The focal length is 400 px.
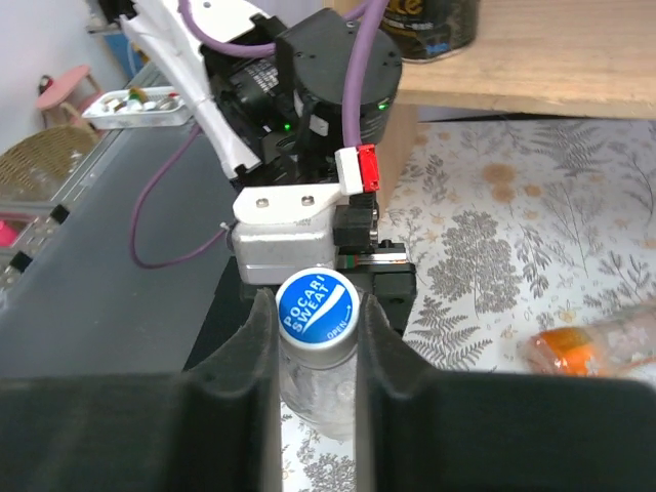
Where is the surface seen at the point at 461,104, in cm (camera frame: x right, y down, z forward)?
(12.0, -13.2, 36.1)

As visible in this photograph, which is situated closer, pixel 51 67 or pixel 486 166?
pixel 486 166

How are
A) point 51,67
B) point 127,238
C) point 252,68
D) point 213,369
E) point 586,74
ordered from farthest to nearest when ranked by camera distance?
point 51,67 → point 127,238 → point 586,74 → point 252,68 → point 213,369

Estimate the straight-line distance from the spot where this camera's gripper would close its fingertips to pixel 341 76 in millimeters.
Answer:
118

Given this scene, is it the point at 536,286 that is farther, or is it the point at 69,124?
the point at 69,124

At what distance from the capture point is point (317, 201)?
172 mm

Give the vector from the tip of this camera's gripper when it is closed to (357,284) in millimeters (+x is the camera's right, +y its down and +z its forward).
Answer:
(17, -1, 66)

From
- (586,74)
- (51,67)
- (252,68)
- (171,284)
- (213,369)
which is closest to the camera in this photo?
(213,369)

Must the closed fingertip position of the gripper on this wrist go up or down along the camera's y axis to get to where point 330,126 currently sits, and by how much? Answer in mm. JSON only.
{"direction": "up", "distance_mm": 86}

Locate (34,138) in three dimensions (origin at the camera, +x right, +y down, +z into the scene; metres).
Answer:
(-0.869, -0.330, 1.176)

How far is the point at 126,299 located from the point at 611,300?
622 millimetres

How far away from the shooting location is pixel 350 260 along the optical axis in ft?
0.70

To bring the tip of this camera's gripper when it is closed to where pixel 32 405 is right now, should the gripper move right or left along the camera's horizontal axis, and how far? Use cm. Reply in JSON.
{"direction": "left", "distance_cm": 2.3}

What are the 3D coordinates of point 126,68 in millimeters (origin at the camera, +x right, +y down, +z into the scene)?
(-1289, -1164, 2546)

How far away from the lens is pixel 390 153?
1.789ft

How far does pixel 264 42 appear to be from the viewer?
288 mm

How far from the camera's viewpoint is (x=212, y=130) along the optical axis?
1.432 ft

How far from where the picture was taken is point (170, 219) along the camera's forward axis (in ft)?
2.20

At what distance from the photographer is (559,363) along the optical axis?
1.126 ft

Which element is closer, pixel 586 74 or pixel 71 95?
pixel 586 74

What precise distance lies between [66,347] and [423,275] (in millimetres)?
499

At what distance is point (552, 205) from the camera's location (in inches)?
20.55

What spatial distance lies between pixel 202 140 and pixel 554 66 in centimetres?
63.1

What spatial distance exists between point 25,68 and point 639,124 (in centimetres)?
258.0

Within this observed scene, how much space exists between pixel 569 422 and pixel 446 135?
670 mm

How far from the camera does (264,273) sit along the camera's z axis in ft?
0.55

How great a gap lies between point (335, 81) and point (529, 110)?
0.22 meters
